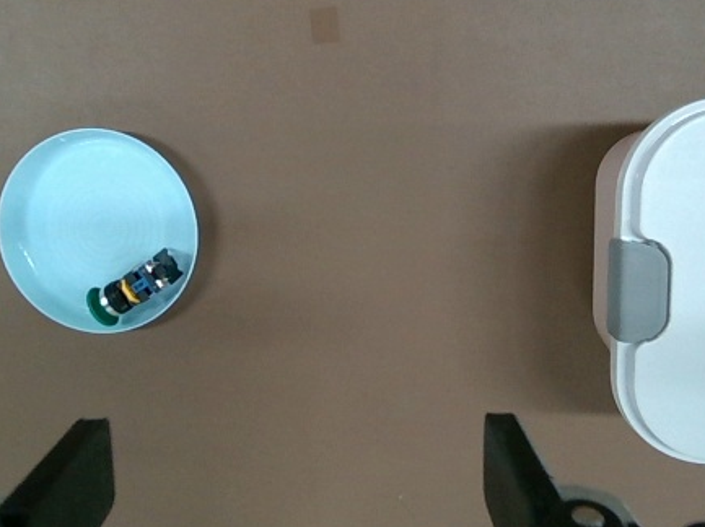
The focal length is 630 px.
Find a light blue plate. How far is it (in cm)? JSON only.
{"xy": [93, 200], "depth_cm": 57.0}
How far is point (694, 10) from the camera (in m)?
0.512
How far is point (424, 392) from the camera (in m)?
0.567
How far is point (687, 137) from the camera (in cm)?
37.5
